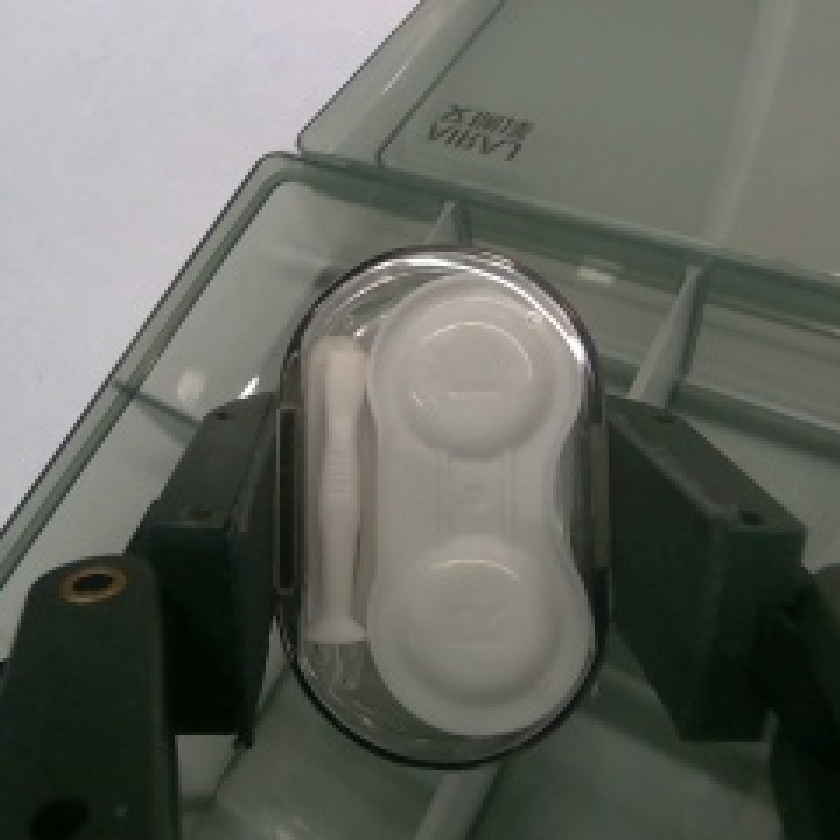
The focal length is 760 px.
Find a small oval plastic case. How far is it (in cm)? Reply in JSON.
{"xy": [442, 418], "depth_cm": 8.1}
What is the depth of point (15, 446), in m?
0.21
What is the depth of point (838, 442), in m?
0.15
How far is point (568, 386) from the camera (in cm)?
8.3
